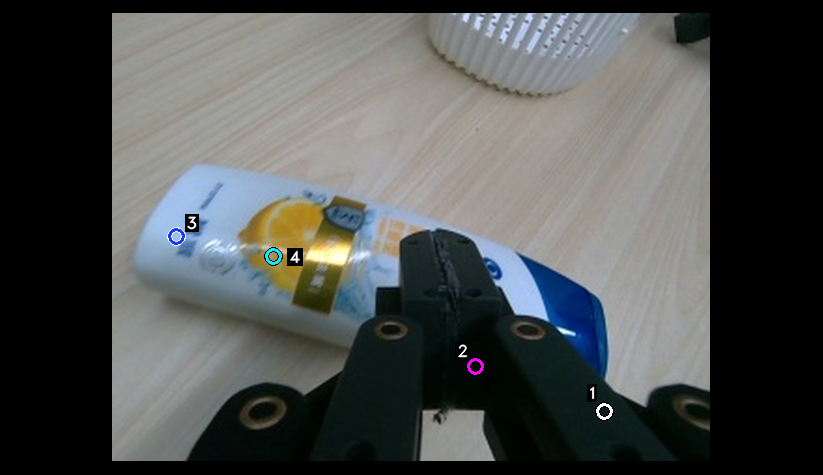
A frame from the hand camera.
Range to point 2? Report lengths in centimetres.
Approx. 7.9 centimetres
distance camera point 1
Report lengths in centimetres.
Approx. 5.3 centimetres
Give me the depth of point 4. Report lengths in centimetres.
Approx. 13.5 centimetres
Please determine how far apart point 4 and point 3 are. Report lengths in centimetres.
Approx. 3.3 centimetres
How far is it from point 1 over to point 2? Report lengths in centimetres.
Approx. 2.9 centimetres
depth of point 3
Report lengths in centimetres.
Approx. 13.2 centimetres
